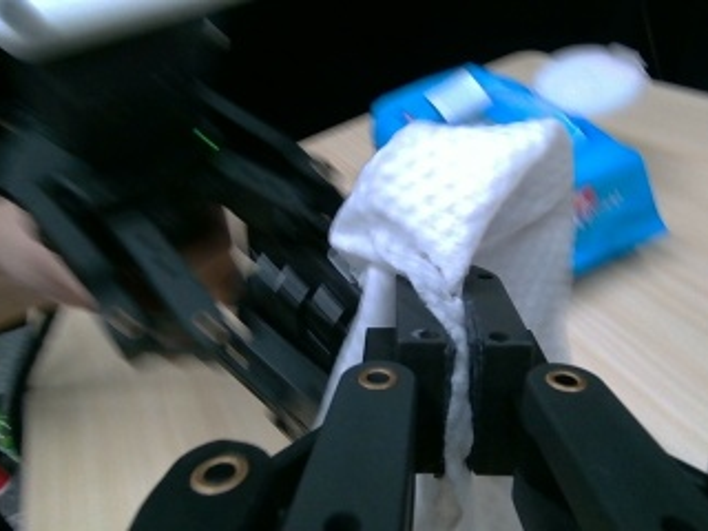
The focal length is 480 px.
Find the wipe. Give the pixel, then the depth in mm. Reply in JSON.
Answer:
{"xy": [470, 200], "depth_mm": 92}

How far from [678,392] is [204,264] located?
0.226 metres

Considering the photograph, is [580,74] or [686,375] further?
[580,74]

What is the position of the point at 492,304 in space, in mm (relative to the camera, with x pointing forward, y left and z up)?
(84, -25, -7)

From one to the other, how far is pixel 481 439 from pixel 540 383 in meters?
0.017

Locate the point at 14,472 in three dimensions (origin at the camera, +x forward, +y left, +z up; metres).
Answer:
(1.123, 0.744, -0.456)

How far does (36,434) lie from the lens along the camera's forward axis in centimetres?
30.0

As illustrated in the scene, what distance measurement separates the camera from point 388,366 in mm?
71

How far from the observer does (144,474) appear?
0.261 metres

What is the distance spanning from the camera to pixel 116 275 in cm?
14.2

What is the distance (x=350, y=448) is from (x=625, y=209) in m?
0.275

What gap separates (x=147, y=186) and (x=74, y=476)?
201 millimetres

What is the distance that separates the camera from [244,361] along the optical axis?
139mm

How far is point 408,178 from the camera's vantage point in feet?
0.322

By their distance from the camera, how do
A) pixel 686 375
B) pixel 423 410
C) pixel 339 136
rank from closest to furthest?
pixel 423 410 → pixel 686 375 → pixel 339 136

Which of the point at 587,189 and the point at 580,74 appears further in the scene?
the point at 580,74

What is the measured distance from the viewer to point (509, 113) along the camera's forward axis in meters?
0.343

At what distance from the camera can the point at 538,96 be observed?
0.347 meters
